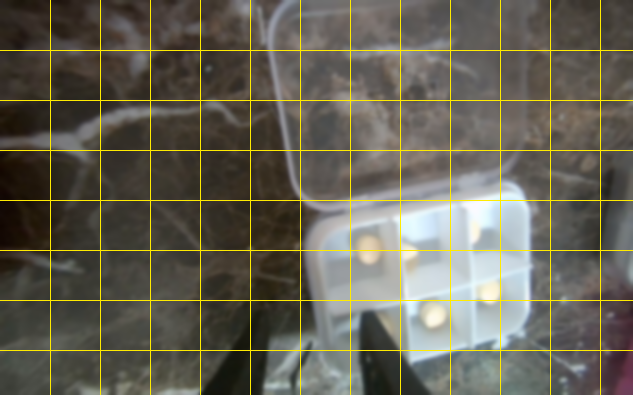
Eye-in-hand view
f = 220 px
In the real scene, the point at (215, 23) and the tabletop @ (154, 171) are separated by 5.8 centimetres, point to point.
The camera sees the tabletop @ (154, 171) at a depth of 8.7 centimetres.
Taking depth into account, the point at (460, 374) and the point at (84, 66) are 21.4 centimetres apart.
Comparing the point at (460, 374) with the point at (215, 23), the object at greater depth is the point at (460, 374).
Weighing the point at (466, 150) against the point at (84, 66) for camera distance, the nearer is the point at (84, 66).
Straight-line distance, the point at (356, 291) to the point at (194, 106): 9.5 centimetres.
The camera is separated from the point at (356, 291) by 9.2 centimetres.
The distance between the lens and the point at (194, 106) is 8.6 centimetres.
